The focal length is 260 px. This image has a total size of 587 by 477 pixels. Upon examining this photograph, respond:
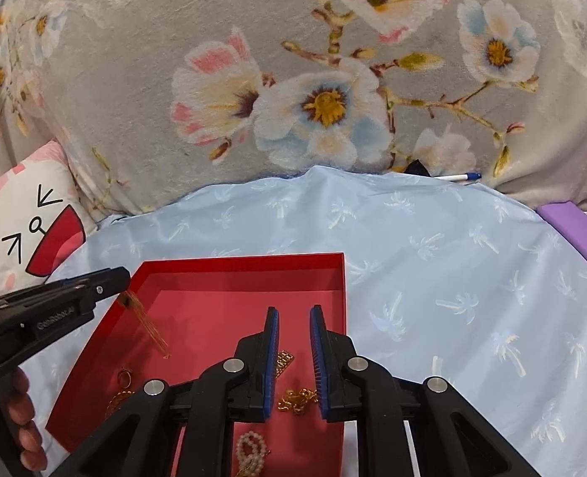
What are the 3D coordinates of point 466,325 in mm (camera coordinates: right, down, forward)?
(164, 80, 197)

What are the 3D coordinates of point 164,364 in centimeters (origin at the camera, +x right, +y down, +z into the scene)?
(-12.8, 12.3, 21.2)

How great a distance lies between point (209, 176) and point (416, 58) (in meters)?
0.42

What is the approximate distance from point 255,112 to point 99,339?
38.3cm

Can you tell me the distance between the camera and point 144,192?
1.644ft

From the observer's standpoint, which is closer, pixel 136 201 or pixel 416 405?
pixel 416 405

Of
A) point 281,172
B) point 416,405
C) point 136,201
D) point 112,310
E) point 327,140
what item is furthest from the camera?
point 136,201

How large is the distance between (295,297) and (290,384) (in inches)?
3.78

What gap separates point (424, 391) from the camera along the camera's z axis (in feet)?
0.20

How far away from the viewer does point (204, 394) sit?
61mm

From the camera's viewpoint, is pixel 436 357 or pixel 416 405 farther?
pixel 436 357

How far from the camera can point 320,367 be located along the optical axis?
79 millimetres

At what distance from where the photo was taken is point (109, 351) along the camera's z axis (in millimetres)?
204

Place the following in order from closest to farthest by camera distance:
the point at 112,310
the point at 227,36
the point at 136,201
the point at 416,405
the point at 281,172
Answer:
1. the point at 416,405
2. the point at 112,310
3. the point at 227,36
4. the point at 281,172
5. the point at 136,201

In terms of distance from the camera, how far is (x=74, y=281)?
117mm

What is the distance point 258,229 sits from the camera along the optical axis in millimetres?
360

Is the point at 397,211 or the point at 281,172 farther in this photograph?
the point at 281,172

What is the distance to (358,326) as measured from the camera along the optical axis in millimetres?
224

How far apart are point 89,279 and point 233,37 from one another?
1.178 feet

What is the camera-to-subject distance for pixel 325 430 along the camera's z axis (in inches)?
5.82

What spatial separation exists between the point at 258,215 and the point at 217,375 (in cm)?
32.1

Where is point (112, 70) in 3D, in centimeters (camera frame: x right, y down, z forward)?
(-32.1, -30.6, 30.5)

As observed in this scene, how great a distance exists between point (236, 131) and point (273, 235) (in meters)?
0.20
